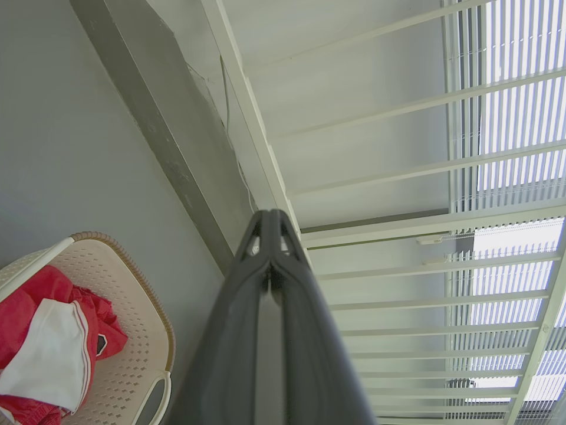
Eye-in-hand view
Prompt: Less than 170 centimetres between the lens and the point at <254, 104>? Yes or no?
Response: yes

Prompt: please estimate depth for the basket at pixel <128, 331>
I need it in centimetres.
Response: about 48.9 centimetres

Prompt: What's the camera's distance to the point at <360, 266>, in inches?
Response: about 48.5 inches

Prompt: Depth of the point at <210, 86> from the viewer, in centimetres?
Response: about 90.7 centimetres

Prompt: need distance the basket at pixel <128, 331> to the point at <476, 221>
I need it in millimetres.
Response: about 970 millimetres

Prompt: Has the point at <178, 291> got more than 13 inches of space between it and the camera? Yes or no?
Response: yes

